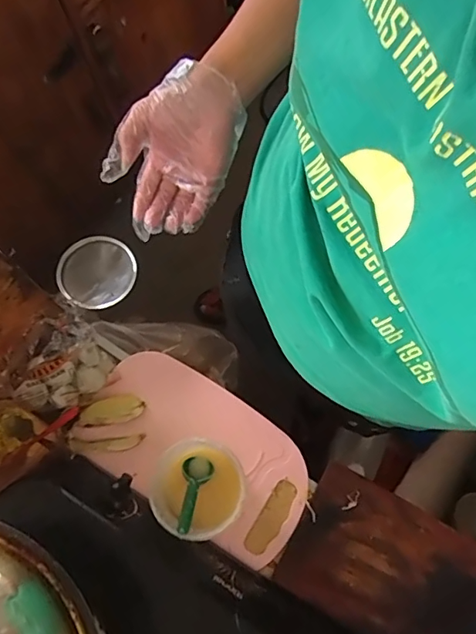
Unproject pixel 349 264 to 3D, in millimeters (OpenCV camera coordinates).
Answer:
(79, -37, 348)

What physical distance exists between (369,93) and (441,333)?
136mm

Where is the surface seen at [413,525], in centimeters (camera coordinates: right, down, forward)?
(23.3, 27.7, 63.8)

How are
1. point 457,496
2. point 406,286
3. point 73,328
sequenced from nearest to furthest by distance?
point 406,286, point 73,328, point 457,496

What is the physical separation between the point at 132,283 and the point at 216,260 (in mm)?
812

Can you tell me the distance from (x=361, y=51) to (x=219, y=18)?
1.43m

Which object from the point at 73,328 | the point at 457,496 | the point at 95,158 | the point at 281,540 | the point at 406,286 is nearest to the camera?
the point at 406,286

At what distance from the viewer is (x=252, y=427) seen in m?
0.69

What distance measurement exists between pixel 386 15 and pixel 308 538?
593mm

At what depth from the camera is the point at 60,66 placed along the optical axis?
1.13m

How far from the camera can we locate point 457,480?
3.667ft

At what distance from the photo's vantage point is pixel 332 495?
655mm

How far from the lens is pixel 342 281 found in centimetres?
35.3

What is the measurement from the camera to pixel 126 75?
1.35 meters

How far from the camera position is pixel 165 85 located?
1.583 feet

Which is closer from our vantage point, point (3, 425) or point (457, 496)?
point (3, 425)

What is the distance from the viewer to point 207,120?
0.48m

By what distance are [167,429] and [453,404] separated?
0.47 meters

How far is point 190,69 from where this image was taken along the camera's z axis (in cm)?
46.6

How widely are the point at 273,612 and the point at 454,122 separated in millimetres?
588

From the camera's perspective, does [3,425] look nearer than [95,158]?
Yes

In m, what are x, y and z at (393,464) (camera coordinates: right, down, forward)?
(0.376, 0.361, 1.174)

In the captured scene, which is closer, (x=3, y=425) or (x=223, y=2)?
(x=3, y=425)
